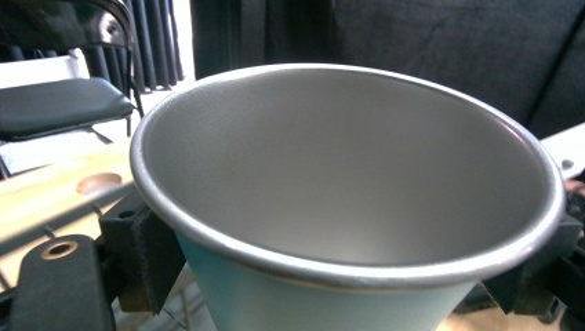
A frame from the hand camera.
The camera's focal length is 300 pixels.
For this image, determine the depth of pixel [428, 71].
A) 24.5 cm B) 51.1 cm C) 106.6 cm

C

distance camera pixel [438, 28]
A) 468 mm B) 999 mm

B

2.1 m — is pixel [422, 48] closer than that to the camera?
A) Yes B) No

A

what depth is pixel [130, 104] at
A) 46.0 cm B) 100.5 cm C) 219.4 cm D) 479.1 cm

B

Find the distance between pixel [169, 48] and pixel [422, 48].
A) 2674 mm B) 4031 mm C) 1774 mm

C

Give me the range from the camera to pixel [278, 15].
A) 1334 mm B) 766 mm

A

